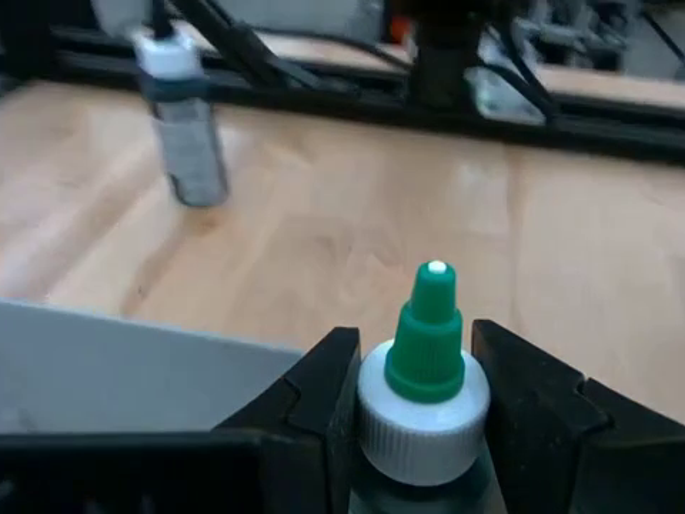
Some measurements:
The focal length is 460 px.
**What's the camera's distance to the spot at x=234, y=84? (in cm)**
It's about 38.9 cm away.

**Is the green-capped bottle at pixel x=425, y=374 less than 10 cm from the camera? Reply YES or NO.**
YES

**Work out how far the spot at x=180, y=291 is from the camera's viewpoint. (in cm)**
Roughly 24.4 cm.

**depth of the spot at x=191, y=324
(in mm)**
That's 228 mm.

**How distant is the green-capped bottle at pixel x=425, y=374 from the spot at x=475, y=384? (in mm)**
Roughly 11 mm in a straight line.

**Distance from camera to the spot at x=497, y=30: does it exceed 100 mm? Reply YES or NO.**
YES

